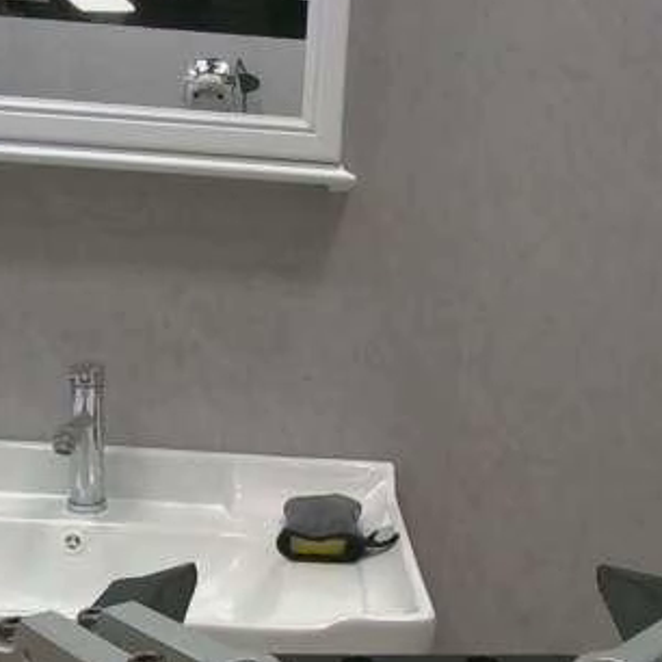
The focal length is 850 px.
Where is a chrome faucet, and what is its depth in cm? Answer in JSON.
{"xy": [76, 440], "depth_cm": 98.8}
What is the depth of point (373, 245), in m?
1.149
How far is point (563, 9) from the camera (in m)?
1.114
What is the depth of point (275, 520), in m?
1.109
